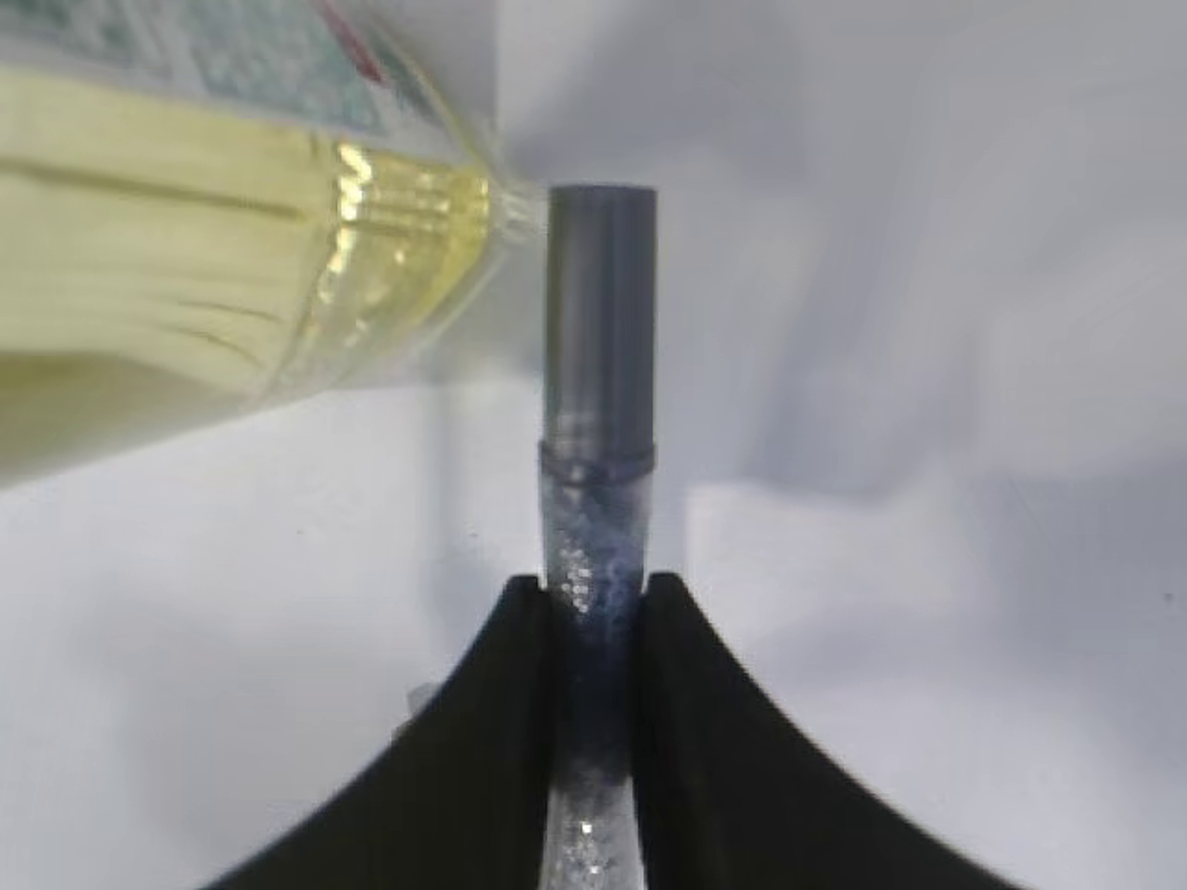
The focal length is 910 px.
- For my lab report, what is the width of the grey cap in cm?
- 1.2cm
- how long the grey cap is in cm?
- 3.1cm
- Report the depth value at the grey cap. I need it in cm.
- 10.2cm
